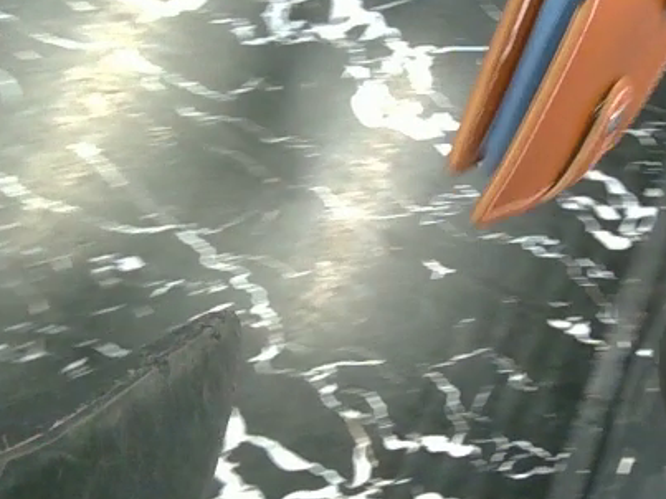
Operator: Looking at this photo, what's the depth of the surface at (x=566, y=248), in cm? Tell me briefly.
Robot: The range from the camera to the surface at (x=566, y=248) is 43.7 cm.
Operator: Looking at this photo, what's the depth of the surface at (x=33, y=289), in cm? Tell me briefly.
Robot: The range from the camera to the surface at (x=33, y=289) is 35.1 cm.
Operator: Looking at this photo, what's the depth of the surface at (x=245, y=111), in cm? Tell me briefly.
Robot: The range from the camera to the surface at (x=245, y=111) is 37.9 cm.
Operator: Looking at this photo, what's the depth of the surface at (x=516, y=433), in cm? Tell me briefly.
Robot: The range from the camera to the surface at (x=516, y=433) is 42.7 cm.
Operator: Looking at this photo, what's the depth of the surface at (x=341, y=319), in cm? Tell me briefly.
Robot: The range from the camera to the surface at (x=341, y=319) is 39.4 cm.
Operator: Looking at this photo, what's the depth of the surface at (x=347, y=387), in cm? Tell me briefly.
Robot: The range from the camera to the surface at (x=347, y=387) is 39.5 cm.
